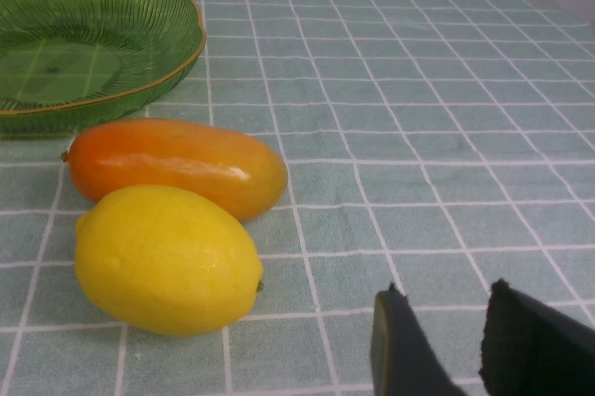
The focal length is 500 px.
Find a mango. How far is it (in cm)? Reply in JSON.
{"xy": [177, 164], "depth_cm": 25.1}
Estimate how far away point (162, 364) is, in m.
0.229
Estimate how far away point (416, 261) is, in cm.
28.6
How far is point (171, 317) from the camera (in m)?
0.207
